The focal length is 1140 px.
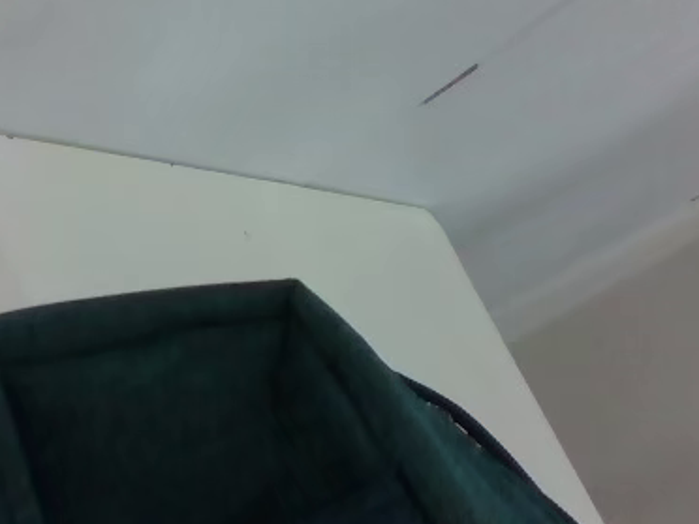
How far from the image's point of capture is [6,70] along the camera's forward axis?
49.7 cm

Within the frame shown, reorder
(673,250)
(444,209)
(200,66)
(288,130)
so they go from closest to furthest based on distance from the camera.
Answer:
(200,66) → (288,130) → (444,209) → (673,250)

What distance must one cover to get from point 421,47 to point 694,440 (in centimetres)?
98.2

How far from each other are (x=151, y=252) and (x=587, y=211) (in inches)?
25.77

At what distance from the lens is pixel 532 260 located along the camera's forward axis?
126.0cm

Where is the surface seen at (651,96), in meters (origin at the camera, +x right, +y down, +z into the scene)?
(0.230, -0.127, 0.907)

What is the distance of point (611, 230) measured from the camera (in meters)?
1.28

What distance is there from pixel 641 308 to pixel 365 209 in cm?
74.1

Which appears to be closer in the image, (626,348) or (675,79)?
(675,79)

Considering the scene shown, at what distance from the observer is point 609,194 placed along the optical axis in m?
1.13

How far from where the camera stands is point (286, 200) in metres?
0.77

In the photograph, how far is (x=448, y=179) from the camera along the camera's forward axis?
35.72 inches

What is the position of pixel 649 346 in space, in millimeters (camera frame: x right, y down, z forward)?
(379, 108, 1508)

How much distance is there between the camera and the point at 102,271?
558mm

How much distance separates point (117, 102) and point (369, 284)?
0.29 m

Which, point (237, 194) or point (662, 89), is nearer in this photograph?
point (237, 194)

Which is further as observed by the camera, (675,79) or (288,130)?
(675,79)

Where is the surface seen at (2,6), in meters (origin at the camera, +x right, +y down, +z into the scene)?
(-0.140, -0.104, 0.453)

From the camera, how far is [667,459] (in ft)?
4.93

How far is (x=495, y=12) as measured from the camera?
25.64 inches

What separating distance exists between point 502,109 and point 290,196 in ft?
0.53

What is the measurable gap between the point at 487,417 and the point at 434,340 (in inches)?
2.69

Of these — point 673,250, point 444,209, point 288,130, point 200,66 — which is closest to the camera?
point 200,66
